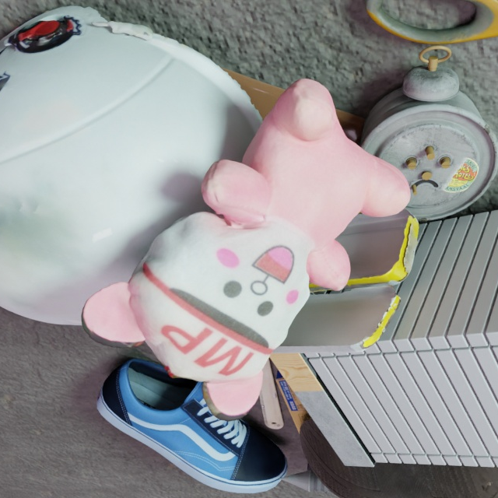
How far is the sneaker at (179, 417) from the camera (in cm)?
80.5
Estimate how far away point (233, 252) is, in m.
0.428
